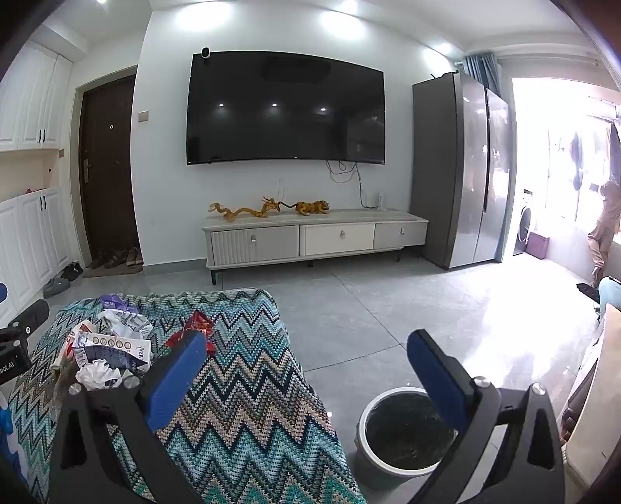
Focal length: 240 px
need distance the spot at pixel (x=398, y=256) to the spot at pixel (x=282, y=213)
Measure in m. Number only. 1.07
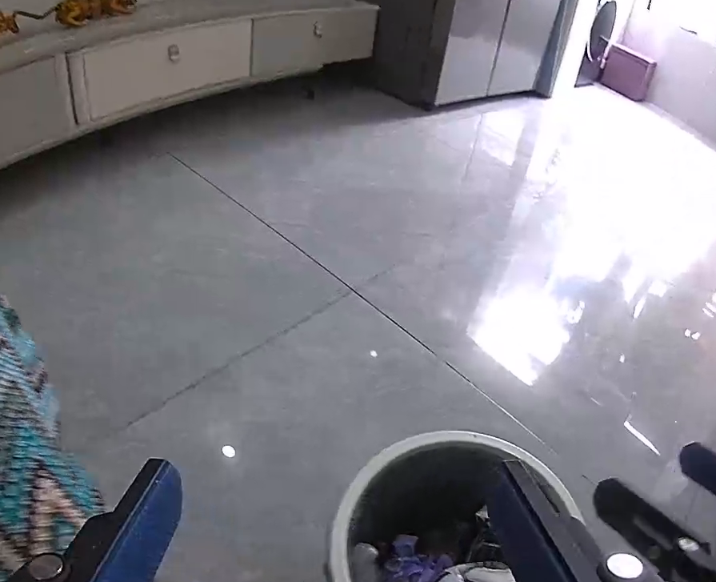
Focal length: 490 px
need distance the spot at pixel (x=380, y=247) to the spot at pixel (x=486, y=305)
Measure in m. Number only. 0.27
